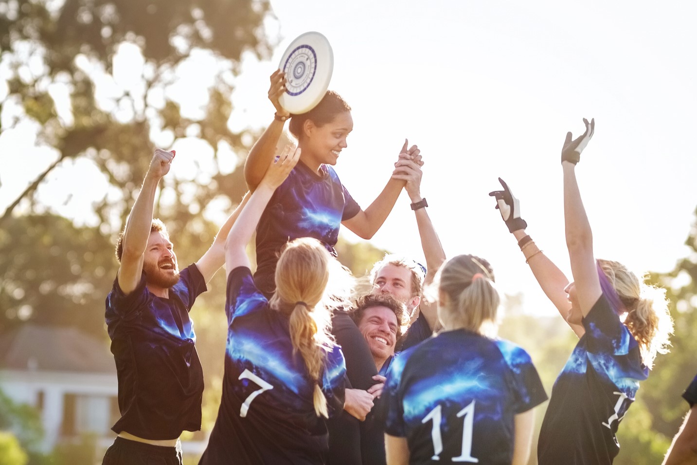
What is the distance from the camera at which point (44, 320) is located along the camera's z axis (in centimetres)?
5109

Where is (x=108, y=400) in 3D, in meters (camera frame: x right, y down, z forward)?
(-14.93, 10.45, 48.62)

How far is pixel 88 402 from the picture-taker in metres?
48.1

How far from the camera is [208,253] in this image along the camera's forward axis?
5340mm

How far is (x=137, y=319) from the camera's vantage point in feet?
15.5

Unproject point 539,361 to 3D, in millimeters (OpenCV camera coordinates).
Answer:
(15668, 10525, 64000)

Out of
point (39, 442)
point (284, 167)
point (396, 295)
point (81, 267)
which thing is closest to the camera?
point (284, 167)

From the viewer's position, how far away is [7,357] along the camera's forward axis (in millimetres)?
47875

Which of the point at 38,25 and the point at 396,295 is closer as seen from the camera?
the point at 396,295

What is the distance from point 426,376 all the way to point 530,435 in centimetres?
53

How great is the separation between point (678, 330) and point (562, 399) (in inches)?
1110

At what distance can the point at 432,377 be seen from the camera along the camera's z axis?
3439mm

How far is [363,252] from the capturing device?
1115 inches

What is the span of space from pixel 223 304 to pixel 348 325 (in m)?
19.5

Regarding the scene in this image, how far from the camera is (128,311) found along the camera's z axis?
4.71m

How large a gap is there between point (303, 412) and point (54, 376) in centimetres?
4750

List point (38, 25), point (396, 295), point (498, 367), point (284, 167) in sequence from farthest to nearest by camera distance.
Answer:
point (38, 25), point (396, 295), point (284, 167), point (498, 367)

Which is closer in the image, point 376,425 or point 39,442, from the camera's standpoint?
point 376,425

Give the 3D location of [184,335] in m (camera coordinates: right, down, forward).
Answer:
(-1.04, 0.65, 4.94)

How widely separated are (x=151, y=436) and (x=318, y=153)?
200 cm

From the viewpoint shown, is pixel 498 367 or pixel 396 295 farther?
pixel 396 295

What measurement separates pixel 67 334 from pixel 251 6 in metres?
33.9

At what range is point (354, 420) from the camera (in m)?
4.50
